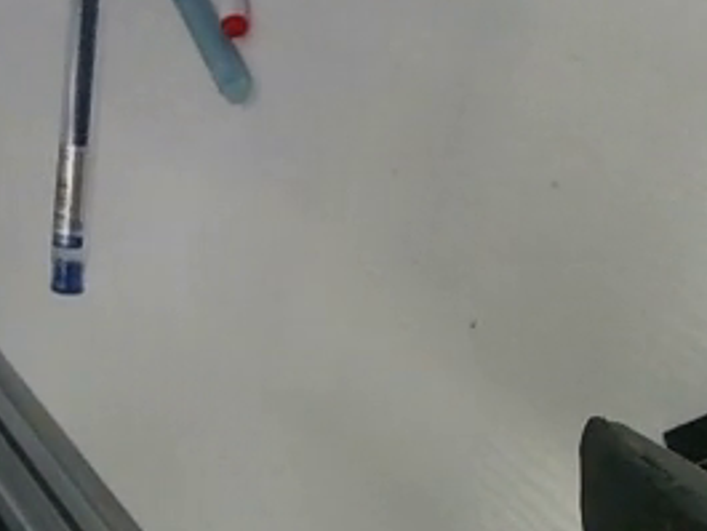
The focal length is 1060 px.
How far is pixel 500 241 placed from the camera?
0.993ft

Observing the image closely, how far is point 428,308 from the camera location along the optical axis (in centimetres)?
31.5

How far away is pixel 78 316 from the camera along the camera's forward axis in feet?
1.44

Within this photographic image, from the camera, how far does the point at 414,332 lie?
317 millimetres

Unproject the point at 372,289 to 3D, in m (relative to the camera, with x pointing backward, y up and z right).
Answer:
(-0.331, -0.008, 0.006)

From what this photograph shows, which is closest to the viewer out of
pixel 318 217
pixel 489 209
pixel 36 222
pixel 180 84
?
pixel 489 209

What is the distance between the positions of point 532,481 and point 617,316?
4.9 centimetres

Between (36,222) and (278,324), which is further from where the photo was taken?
(36,222)

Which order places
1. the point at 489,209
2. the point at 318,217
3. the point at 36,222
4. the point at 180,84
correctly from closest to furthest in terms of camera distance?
1. the point at 489,209
2. the point at 318,217
3. the point at 180,84
4. the point at 36,222

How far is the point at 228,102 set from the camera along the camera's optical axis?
0.40m

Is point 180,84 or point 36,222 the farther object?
point 36,222

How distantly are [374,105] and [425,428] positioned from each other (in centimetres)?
10.7

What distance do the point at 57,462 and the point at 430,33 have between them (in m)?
0.23

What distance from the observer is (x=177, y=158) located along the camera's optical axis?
0.41 meters

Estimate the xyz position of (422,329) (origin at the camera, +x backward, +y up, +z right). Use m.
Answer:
(-0.315, -0.019, 0.020)

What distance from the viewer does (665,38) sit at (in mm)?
280

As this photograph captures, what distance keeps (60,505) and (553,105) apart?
0.844 ft

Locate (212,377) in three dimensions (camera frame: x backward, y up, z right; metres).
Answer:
(-0.375, -0.040, -0.051)

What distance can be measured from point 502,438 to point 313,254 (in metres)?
0.10

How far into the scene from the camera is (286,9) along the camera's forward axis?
385mm

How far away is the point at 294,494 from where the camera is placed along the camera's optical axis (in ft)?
1.10
